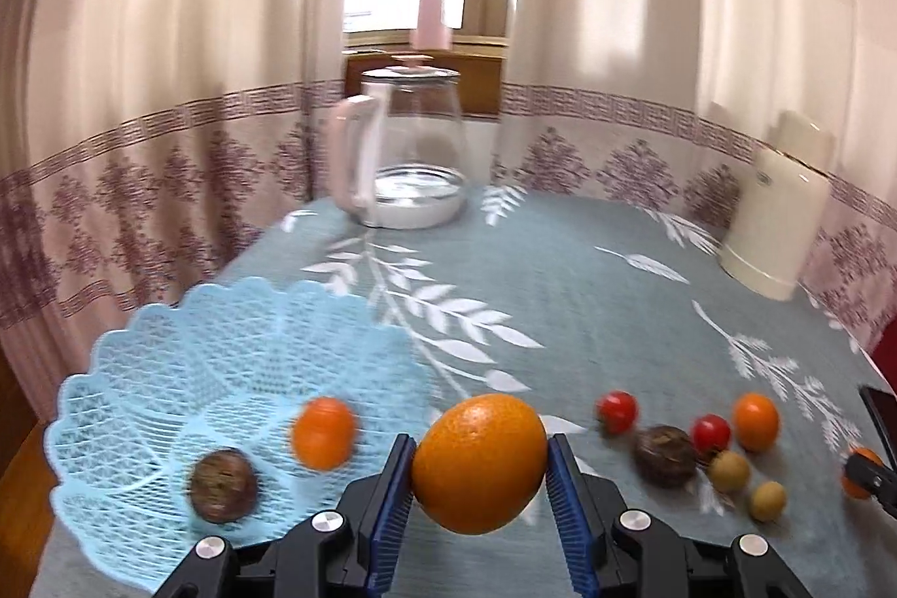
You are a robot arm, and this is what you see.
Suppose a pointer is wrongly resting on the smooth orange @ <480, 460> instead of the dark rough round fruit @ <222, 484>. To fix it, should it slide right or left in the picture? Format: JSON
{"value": "left"}
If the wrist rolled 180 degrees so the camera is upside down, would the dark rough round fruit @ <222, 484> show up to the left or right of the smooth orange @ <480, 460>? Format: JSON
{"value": "right"}
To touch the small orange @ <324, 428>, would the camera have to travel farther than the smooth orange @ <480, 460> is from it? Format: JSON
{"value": "yes"}
